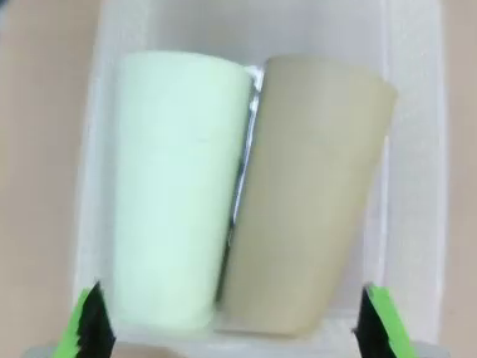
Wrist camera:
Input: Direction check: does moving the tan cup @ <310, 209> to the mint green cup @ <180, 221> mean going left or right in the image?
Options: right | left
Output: left
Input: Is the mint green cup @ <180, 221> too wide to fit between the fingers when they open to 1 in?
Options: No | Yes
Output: Yes
